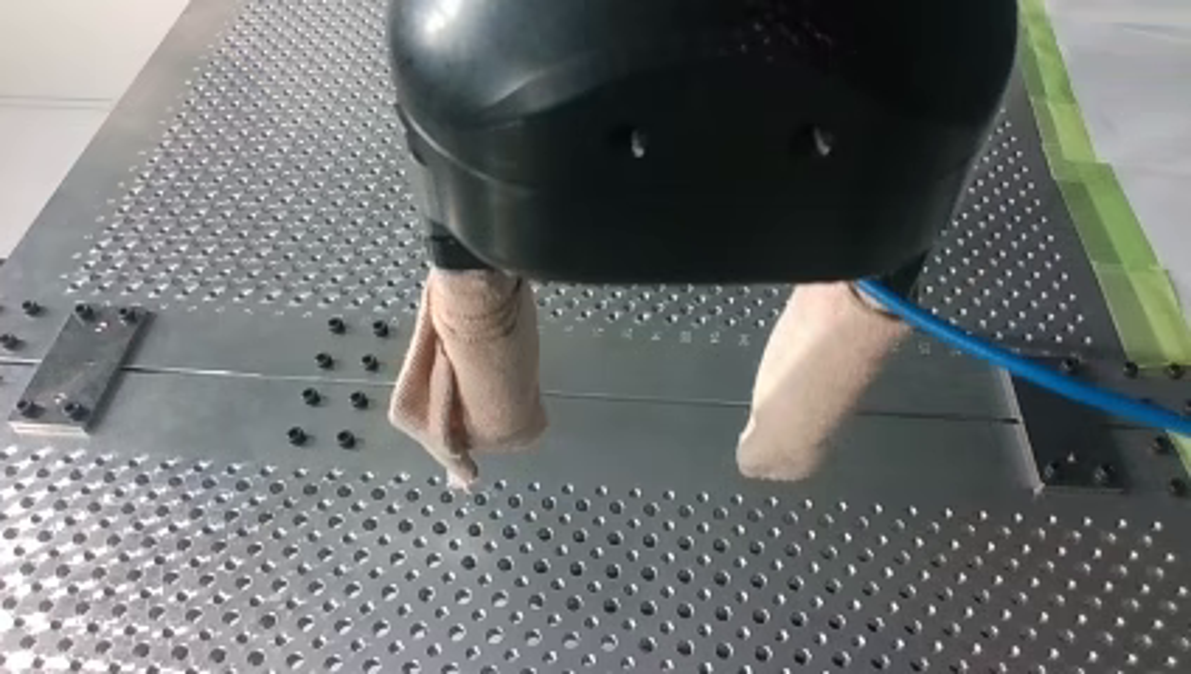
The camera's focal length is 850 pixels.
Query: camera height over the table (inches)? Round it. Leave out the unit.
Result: 17
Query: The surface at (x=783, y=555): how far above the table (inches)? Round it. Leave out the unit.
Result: 0
